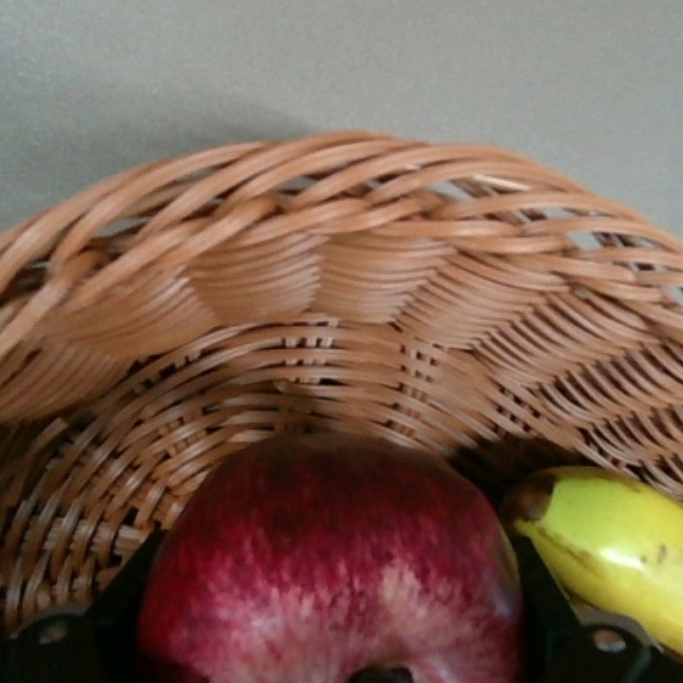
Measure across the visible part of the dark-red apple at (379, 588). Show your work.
True size ≈ 6.3 cm
Edge pixels: (145, 588), (521, 588)
Size in pixels = 521 - 145 = 376 px
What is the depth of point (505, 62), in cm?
17.9
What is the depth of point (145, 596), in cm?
11.2
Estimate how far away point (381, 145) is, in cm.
11.4
